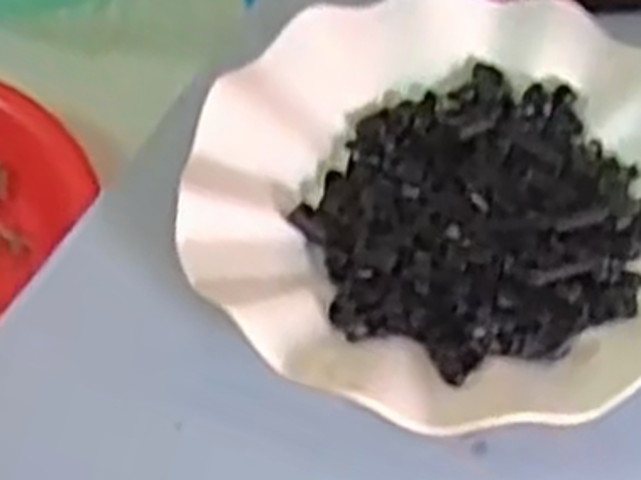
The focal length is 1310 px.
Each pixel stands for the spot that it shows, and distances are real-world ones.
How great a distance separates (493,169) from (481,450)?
10.6 centimetres

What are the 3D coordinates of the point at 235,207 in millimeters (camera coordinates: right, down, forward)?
(-28, -11, 443)

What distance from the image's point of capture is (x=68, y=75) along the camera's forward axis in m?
0.626

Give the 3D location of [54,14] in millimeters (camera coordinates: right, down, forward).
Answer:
(-122, -104, 635)

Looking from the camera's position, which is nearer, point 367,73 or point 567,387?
point 567,387

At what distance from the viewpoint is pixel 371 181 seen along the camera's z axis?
459 mm

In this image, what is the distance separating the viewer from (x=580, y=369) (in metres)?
0.408

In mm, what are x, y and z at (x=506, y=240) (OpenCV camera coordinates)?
(63, 0, 439)

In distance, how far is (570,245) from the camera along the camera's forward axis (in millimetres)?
434

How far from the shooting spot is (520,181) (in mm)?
455

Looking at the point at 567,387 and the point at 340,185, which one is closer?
the point at 567,387

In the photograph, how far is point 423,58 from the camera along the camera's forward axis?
488 mm

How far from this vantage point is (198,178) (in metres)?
0.445

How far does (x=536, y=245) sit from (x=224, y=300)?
10.6 centimetres

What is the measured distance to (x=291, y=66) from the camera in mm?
480

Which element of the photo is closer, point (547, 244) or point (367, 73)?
point (547, 244)

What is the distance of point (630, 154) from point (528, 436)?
0.117 m

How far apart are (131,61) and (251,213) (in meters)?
0.209

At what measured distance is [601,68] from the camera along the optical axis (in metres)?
0.475

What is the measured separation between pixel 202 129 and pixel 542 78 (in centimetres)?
12.5

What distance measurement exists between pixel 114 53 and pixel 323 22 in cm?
17.1
